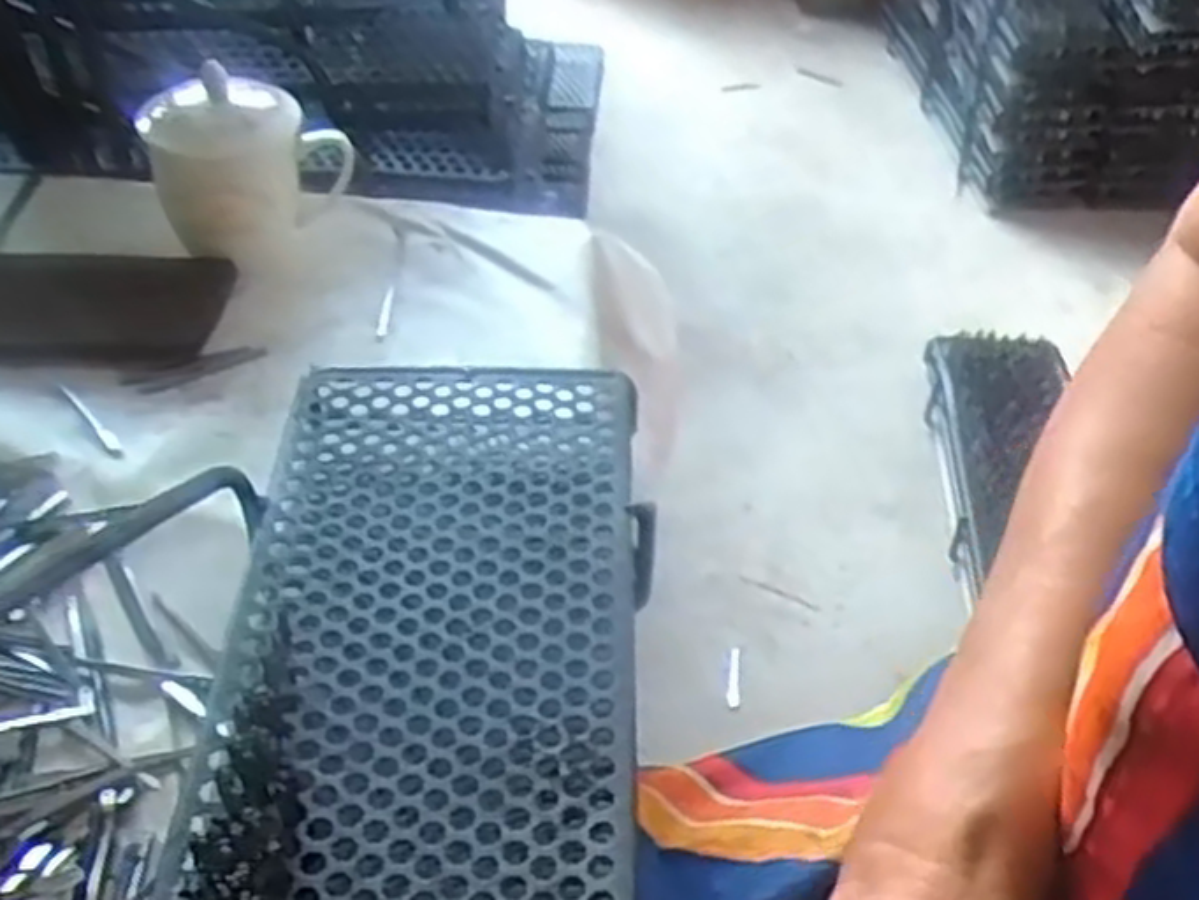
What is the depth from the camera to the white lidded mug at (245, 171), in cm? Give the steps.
Opposite edges: (136, 113), (290, 244)
Real size across the line of sight ≈ 11.8 cm
Size in the image = sqrt((290 - 136)^2 + (244 - 113)^2) = 202 px
Focal length ≈ 1260 px
Distance = focal length * real size / size in the image = 1260 * 11.8 / 202 = 73.6 cm
